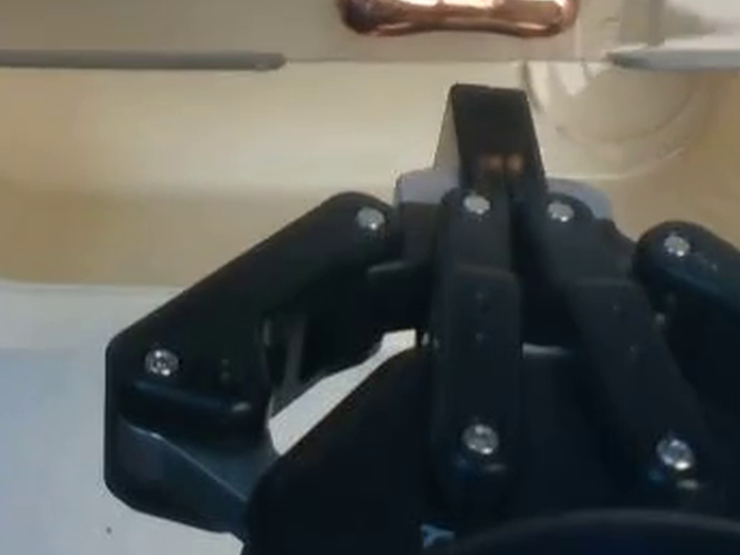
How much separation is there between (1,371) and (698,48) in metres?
0.349

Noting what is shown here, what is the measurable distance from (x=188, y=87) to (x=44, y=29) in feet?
0.843

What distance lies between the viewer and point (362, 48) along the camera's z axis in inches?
9.85

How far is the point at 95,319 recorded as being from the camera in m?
0.378

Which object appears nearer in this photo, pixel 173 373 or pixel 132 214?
pixel 173 373

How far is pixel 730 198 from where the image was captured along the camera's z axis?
47.1cm

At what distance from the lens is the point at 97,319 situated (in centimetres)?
37.8

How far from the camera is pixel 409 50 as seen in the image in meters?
0.251

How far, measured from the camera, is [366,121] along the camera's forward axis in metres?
0.511

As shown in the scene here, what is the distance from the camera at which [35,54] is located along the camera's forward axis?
0.249 metres

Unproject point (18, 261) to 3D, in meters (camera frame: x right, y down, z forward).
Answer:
(-0.110, -0.005, 0.405)

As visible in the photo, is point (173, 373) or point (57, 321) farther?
point (57, 321)

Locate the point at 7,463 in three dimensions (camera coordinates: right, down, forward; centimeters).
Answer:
(-15.1, 7.7, 53.5)

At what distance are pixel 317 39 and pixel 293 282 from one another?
91mm

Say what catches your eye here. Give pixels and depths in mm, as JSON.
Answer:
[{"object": "small copper handle", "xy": [461, 1], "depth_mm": 246}]

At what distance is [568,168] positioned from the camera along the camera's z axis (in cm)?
51.9

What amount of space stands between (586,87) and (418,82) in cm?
6.5
